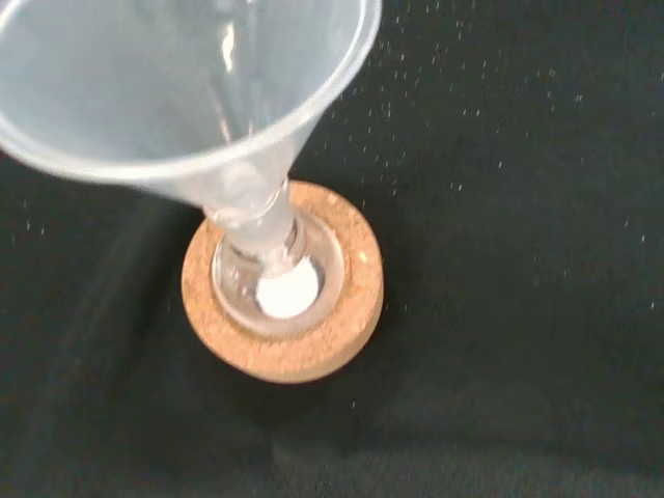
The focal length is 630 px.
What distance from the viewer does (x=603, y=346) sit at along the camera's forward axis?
0.249 m

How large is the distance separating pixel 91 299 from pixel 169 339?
1.57 inches

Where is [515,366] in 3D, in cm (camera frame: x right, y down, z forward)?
(7.1, 4.6, 25.0)

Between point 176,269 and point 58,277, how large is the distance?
53 mm

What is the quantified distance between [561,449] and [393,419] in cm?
6.3

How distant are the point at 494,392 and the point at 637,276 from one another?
0.074m

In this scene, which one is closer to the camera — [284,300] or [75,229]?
[284,300]

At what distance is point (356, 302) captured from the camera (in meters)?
0.230

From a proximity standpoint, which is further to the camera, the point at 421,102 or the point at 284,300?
the point at 421,102

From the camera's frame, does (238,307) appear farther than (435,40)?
No

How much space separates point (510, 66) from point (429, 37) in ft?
0.132

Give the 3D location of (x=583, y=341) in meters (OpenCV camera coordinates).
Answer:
(0.097, 0.036, 0.250)

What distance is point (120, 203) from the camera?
287mm

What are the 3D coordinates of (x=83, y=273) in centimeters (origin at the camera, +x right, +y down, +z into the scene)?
(-11.0, 1.0, 27.9)

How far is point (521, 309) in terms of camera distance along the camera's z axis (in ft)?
0.840

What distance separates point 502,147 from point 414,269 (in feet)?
0.220

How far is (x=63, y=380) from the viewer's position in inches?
10.47

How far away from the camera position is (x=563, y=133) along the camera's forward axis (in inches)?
10.89

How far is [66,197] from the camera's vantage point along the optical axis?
0.954ft

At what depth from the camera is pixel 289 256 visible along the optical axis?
21.9 centimetres

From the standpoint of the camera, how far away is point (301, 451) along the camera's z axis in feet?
0.814
